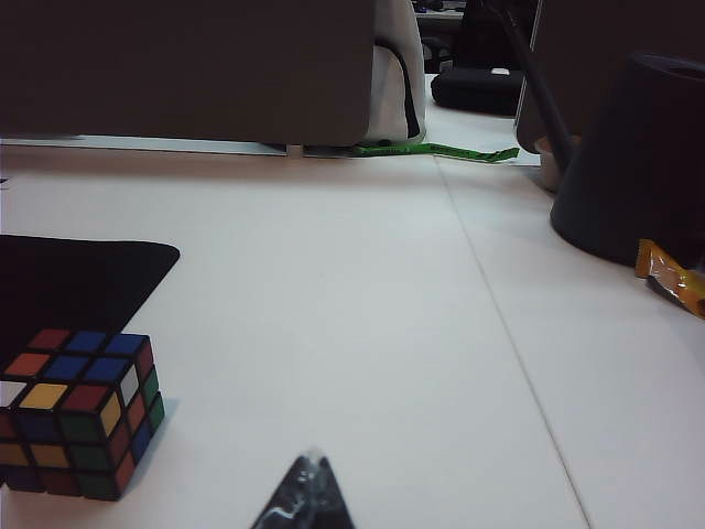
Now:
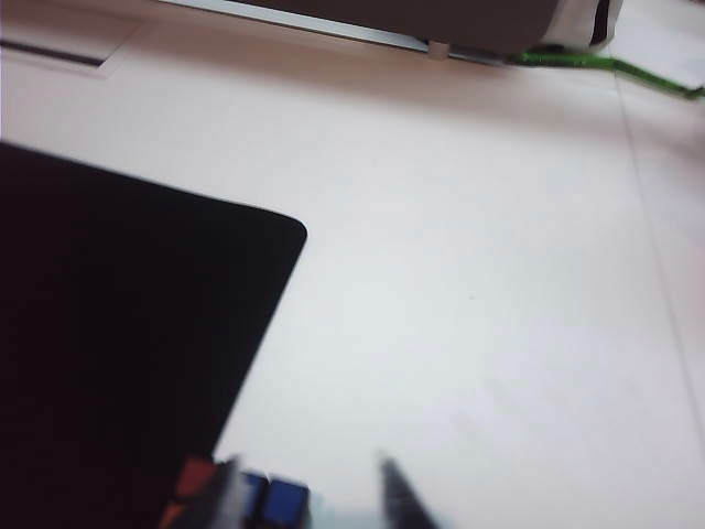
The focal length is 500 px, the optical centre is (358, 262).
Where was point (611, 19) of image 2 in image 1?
[420, 117]
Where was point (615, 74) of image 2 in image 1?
[434, 155]
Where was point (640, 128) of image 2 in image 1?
[454, 180]
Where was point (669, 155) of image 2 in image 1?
[477, 191]
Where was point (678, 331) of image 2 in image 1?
[491, 278]
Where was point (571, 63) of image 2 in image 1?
[399, 151]
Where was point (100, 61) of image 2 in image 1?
[4, 180]
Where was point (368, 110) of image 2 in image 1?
[238, 188]
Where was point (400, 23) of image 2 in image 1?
[260, 135]
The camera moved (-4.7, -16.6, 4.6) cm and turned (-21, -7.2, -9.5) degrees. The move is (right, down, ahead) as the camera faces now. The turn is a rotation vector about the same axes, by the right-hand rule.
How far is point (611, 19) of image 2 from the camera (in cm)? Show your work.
In image 1: (420, 117)
Lens distortion: small
Corrected for the turn = (420, 117) rotated by (21, 7.2, 9.5) degrees = (552, -103)
Parallax in y = -103 − 19 = -122 px
Pixels from centre = -103 − 262 = -365 px
Depth = (focal length × move down − pixels from centre × move ahead) / parallax = (500 × (-16.6) − (-365) × 4.6) / (-122) = (-8300 − (-1679)) / (-122) = -6621 / (-122) = 54.3 cm
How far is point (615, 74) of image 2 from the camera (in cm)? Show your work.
In image 1: (434, 155)
Lens distortion: small
Corrected for the turn = (434, 155) rotated by (21, 7.2, 9.5) degrees = (556, -47)
Parallax in y = -47 − 74 = -121 px
Pixels from centre = -47 − 262 = -309 px
Depth = (focal length × move down − pixels from centre × move ahead) / parallax = (500 × (-16.6) − (-309) × 4.6) / (-121) = (-8300 − (-1421.4)) / (-121) = -6878.6 / (-121) = 56.8 cm
